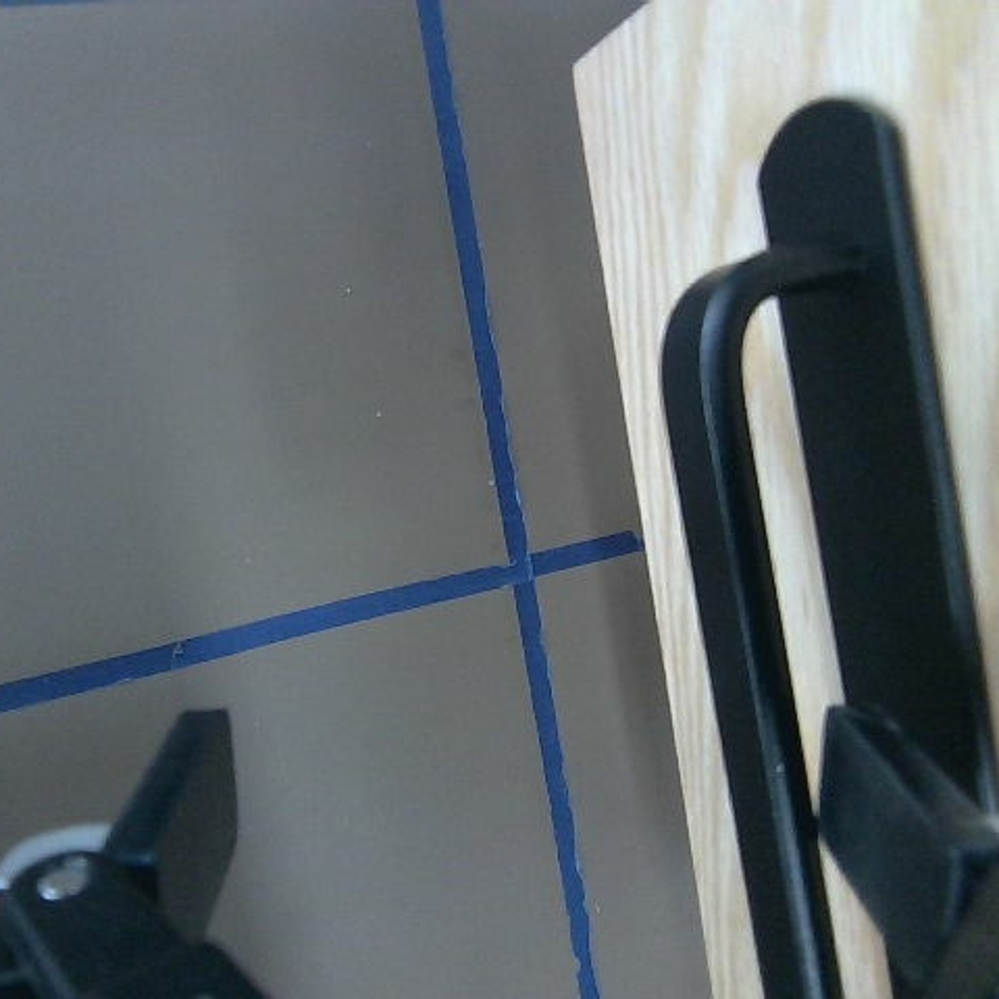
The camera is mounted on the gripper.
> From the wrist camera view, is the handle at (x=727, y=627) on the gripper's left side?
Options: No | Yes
No
